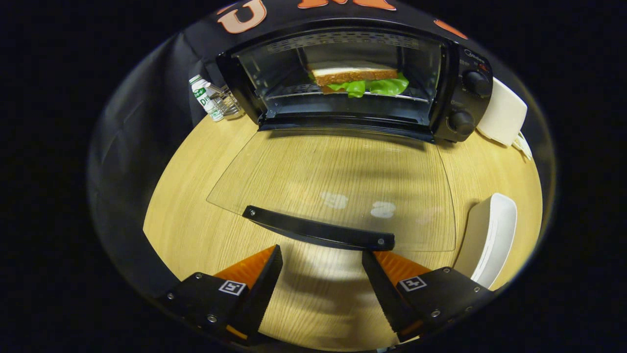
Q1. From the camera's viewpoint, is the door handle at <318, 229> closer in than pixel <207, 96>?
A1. yes

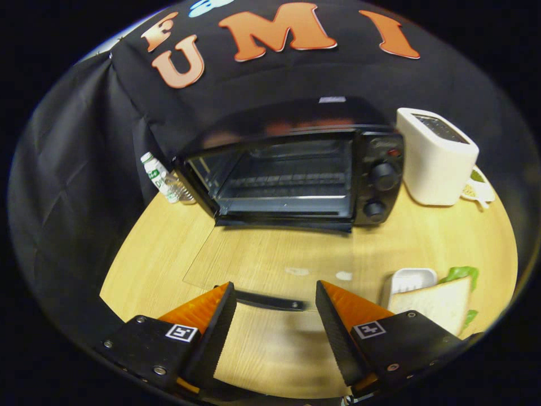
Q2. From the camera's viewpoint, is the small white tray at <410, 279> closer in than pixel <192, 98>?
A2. yes

